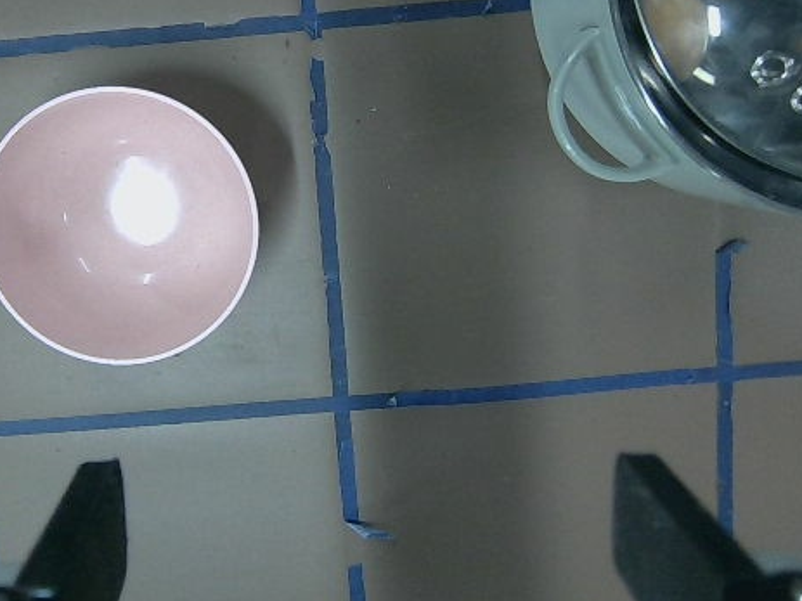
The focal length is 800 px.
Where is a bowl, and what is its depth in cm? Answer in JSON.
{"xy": [116, 206], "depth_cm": 48.4}
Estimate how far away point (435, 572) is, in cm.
52.4
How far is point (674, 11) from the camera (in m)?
0.387
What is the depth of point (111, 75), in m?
0.479
